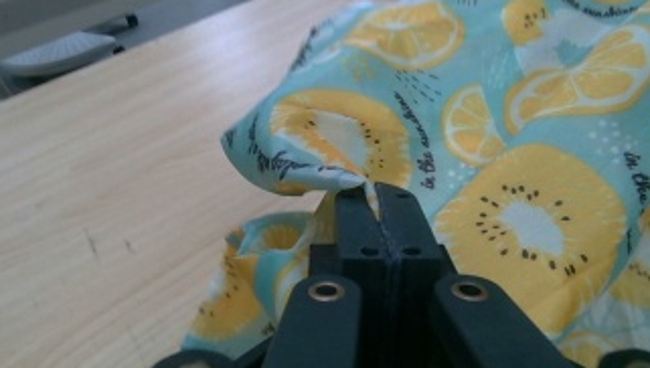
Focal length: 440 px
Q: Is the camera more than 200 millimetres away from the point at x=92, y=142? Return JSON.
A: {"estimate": true}
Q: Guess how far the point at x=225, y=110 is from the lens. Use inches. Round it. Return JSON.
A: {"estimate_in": 16}
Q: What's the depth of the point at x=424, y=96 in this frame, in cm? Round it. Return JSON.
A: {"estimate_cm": 18}
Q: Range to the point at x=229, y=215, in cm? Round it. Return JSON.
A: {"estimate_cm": 31}
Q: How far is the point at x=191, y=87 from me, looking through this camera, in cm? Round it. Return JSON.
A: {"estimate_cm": 44}
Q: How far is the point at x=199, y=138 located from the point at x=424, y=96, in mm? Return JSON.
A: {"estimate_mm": 247}
